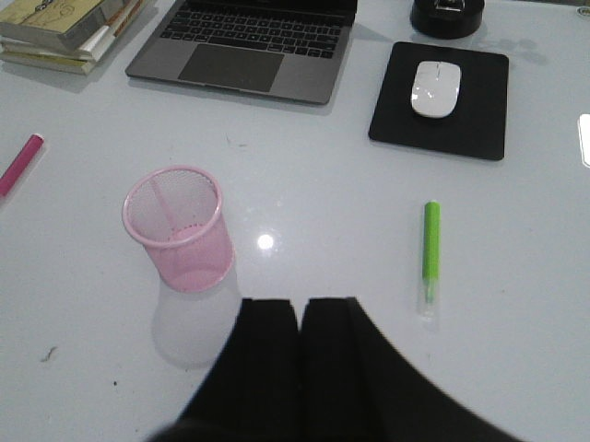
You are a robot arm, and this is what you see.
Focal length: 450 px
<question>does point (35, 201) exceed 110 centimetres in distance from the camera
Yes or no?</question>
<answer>no</answer>
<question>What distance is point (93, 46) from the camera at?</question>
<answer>It's 66.2 centimetres away.</answer>
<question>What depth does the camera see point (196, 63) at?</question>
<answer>About 66.5 centimetres from the camera.</answer>
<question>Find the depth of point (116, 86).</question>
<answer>66.1 centimetres.</answer>
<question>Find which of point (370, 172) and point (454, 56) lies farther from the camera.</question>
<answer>I'd go with point (454, 56).</answer>
